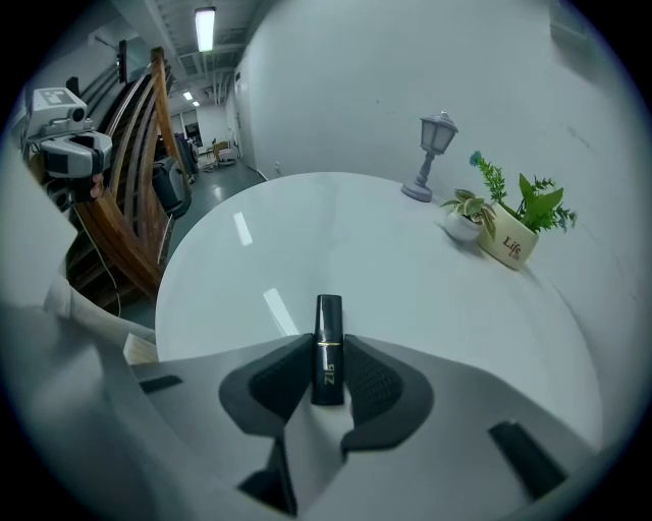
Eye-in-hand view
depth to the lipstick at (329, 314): 11.4cm
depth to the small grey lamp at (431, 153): 24.5cm
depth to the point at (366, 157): 56.0cm
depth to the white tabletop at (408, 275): 16.5cm
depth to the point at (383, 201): 28.4cm
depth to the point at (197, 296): 12.7cm
